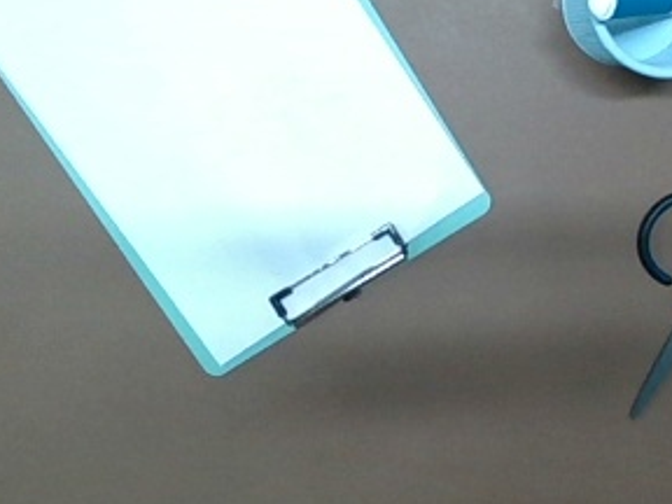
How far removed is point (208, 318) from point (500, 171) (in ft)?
0.705

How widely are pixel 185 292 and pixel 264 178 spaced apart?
93 millimetres

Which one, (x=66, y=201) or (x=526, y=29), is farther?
(x=66, y=201)

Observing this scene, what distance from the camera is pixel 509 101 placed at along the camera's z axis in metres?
0.569

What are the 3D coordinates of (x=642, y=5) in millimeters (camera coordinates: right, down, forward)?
(174, -140, 494)

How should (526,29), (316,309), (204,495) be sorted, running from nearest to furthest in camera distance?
(526,29)
(316,309)
(204,495)

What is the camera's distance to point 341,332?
1.993 feet

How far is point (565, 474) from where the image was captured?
61.3 cm

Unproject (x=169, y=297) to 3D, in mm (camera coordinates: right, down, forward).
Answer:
(-108, 30, 611)

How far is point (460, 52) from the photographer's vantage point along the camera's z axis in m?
0.566

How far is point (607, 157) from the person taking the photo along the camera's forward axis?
1.871ft

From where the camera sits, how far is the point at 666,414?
1.964 ft

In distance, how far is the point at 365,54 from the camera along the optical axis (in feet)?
1.870

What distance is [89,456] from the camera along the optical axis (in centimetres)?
63.9

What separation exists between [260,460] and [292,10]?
0.301 m

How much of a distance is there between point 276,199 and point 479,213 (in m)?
0.132

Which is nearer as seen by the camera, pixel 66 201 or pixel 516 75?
pixel 516 75

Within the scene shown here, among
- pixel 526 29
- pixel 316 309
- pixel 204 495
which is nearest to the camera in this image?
pixel 526 29

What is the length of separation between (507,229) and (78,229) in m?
0.280

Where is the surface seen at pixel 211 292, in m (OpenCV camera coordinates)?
(-0.080, 0.026, 0.608)

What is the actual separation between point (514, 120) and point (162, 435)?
31.7 cm

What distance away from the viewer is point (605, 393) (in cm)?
60.0
